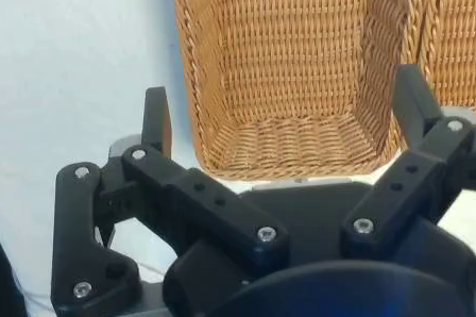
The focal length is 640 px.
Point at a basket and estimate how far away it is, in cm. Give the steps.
Location: (301, 3)
Edges: (181, 45), (417, 45)
Size in pixels = 417 − 181 = 236 px
Actual size ≈ 19.7 cm
Distance = focal length × actual size ÷ size in pixels = 640 × 19.7 ÷ 236 = 53.4 cm
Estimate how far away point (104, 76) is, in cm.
64.5
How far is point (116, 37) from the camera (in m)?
0.612
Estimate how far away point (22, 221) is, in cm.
80.7
